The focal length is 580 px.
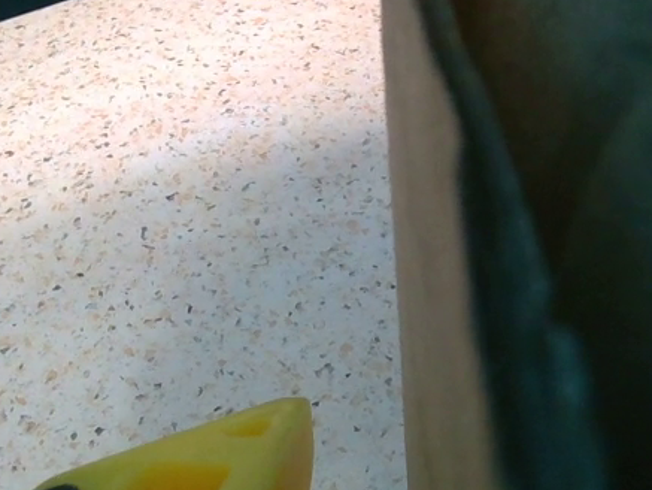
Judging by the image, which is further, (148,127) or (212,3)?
(212,3)

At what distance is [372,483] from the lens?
0.548 feet

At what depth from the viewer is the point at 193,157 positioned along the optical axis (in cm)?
24.7

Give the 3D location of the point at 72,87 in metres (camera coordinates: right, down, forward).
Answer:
(-0.119, -0.074, 0.281)

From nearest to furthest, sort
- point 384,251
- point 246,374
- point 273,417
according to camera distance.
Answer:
point 273,417
point 246,374
point 384,251

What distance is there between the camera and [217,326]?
0.201 meters

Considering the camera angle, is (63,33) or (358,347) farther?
(63,33)

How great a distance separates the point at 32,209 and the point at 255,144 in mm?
91

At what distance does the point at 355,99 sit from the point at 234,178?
6.6 centimetres

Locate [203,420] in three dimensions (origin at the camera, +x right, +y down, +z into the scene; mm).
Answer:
(-37, 53, 183)

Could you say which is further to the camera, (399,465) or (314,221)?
(314,221)

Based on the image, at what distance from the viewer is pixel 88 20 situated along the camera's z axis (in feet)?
1.026

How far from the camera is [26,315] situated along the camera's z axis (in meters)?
0.212

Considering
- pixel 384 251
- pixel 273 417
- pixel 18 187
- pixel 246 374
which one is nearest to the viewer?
pixel 273 417

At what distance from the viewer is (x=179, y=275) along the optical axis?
215 mm

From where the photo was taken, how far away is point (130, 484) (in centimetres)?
6.9

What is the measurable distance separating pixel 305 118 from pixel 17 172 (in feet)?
0.400

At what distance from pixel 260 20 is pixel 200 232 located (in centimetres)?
13.3

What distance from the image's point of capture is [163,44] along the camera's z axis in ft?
0.964

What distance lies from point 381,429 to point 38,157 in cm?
18.5

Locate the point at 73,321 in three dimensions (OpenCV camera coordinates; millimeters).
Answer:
(-86, 26, 208)

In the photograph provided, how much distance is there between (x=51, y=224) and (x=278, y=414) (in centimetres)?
18.2

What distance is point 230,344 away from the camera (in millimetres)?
197
